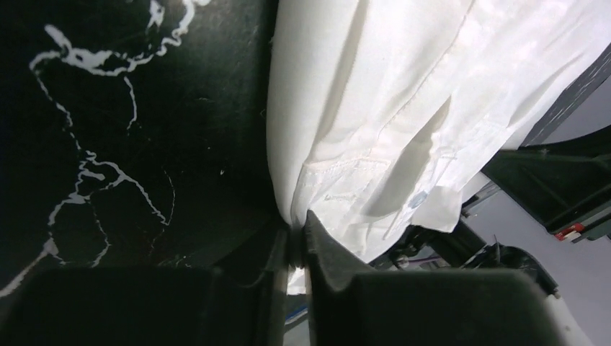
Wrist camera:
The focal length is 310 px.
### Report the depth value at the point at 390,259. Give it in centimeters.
43.2 cm

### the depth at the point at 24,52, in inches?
2.1 in

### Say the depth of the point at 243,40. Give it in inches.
3.0 in

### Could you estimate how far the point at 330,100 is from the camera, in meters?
0.101 m

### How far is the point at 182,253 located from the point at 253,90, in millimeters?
75 mm

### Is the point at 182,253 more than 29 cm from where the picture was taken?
no

